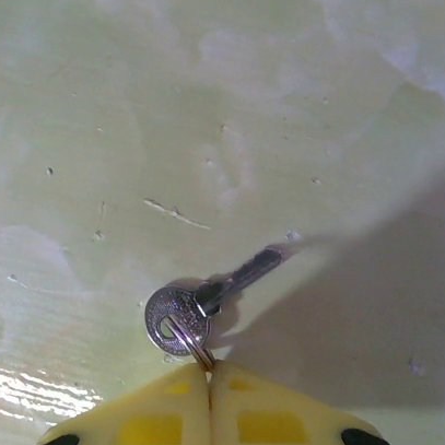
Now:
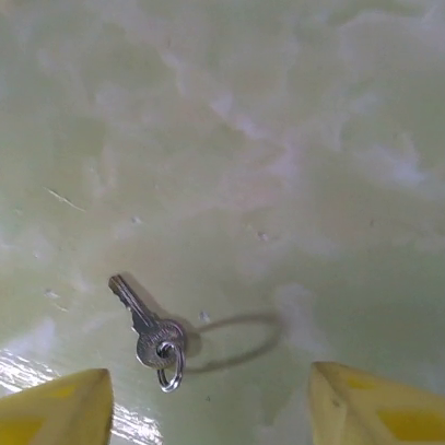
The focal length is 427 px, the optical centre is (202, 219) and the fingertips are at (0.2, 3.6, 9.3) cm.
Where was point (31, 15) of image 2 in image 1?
out of view
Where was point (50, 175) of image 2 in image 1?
[142, 176]
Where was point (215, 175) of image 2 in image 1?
[406, 162]
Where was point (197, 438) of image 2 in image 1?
out of view
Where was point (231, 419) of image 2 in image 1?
out of view
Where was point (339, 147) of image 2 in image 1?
out of view
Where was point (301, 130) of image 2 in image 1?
out of view
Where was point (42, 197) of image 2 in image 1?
[134, 212]
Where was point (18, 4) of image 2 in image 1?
out of view
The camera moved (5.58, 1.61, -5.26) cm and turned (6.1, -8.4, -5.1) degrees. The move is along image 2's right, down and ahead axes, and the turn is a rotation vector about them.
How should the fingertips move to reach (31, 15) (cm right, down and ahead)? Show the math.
In image 1: out of view, so can't triangulate
Estimated depth ≈ 16.6 cm
Right of the camera = (x - centre x) * depth / focal length = (31 - 202) * 16.6 / 427 = -6.6 cm
Down from the camera = (y - centre y) * depth / focal length = (15 - 219) * 16.6 / 427 = -7.9 cm
From the fingertips = (right, down, depth) - fingertips = (-6.6, -7.9, 16.6) - (0.2, 3.6, 9.3) = (-6.8, -11.5, 7.3) cm
Between the fingers? no
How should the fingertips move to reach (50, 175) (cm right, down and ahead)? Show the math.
In image 1: (142, 176)
Lens distortion: small
With the camera's turn undone = (142, 176) rotated by (-6.1, 8.4, 5.1) degrees = (207, 219)
Parallax in x = 207 - 50 = 157 px
Pixels from centre = 207 - 202 = 5 px
Depth = (focal length * move right - pixels from centre * move ahead) / parallax = (427 * 5.58 - 5 * (-5.26)) / 157 = (2382.66 - (-26.3)) / 157 = 2408.96 / 157 = 15.3 cm
Right of the camera = (x - centre x) * depth / focal length = (50 - 202) * 15.3 / 427 = -5.4 cm
Down from the camera = (y - centre y) * depth / focal length = (175 - 219) * 15.3 / 427 = -1.6 cm
From the fingertips = (right, down, depth) - fingertips = (-5.4, -1.6, 15.3) - (0.2, 3.6, 9.3) = (-5.6, -5.2, 6.0) cm
Between the fingers? no
